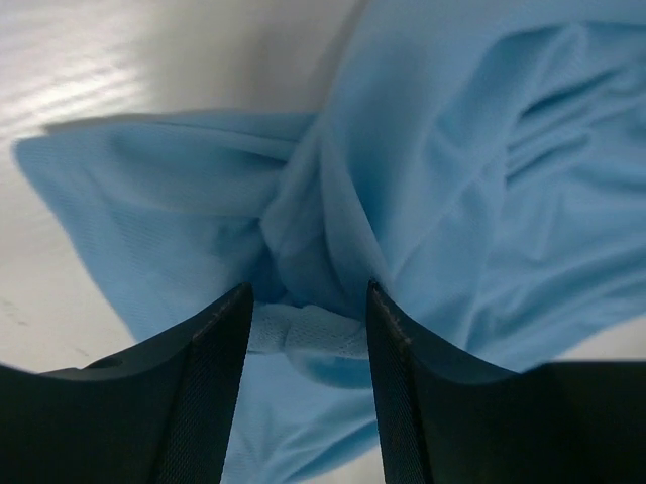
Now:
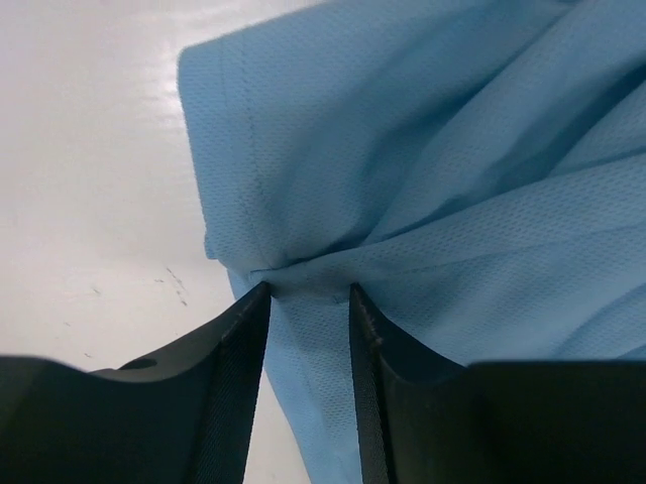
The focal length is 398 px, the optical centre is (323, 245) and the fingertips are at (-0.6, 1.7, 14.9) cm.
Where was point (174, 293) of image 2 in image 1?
[3, 315]
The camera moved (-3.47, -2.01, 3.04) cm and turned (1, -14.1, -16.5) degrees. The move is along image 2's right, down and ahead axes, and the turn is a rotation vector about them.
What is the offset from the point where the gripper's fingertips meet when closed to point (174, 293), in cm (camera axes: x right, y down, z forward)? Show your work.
Match in image 1: (3, 315)
Lens distortion: small
With the camera's turn undone = (3, 315) rotated by (-1, 14.1, 16.5) degrees = (133, 244)
Disparity in y = 244 − 293 = -49 px
Pixels from centre = 244 − 245 = -1 px
Depth = (focal length × move down − pixels from centre × move ahead) ÷ disparity = (398 × (-2.01) − (-1) × 3.04) ÷ (-49) = (-799.98 − (-3.04)) ÷ (-49) = -796.94 ÷ (-49) = 16.3 cm
Right of the camera = (x − centre x) × depth ÷ focal length = (174 − 323) × 16.3 ÷ 398 = -6.1 cm
Down from the camera = (y − centre y) × depth ÷ focal length = (293 − 245) × 16.3 ÷ 398 = 2.0 cm
Offset = (right, down, depth) − fingertips = (-6.1, 2.0, 16.3) − (-0.6, 1.7, 14.9) = (-5.5, 0.3, 1.4) cm
Between the fingers? no
